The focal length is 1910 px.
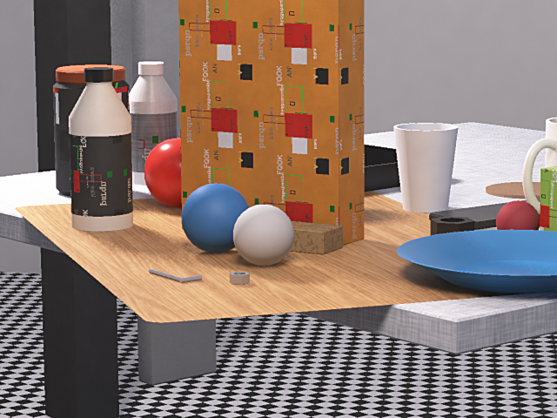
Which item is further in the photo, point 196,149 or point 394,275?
point 196,149

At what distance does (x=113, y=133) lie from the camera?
6.376 ft

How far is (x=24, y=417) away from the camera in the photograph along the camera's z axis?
143.42 inches

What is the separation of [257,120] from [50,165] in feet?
5.569

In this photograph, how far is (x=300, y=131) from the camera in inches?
73.37

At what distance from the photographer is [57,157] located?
217.7 cm

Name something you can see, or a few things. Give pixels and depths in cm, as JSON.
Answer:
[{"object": "nut", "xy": [239, 278], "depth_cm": 168.6}, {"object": "ball", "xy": [263, 235], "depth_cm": 174.0}]

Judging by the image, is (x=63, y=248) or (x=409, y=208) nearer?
(x=63, y=248)

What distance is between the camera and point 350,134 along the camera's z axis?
6.102 feet

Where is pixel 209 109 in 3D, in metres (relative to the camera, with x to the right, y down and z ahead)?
(-0.070, -0.100, 1.918)

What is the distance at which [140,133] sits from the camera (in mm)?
2247

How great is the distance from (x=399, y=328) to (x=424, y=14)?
301.1cm

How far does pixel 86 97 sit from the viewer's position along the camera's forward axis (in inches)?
76.74

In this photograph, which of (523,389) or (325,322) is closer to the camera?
(523,389)

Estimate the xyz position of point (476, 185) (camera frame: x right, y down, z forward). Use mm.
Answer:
(232, -27, 2233)

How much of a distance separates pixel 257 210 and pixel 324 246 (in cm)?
9.8

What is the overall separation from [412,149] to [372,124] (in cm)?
260.2

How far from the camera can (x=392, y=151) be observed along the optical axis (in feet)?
7.676
